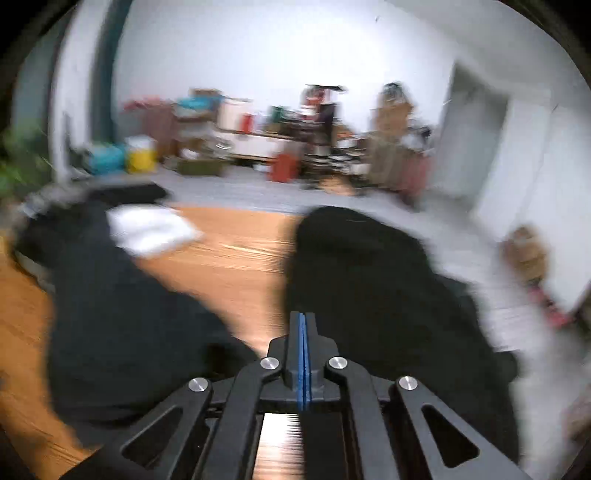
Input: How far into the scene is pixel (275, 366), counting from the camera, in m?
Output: 0.080 m
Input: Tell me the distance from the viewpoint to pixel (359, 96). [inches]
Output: 84.0 in
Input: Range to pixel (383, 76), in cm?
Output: 195.6 cm
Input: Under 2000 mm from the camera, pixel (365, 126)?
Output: Nope
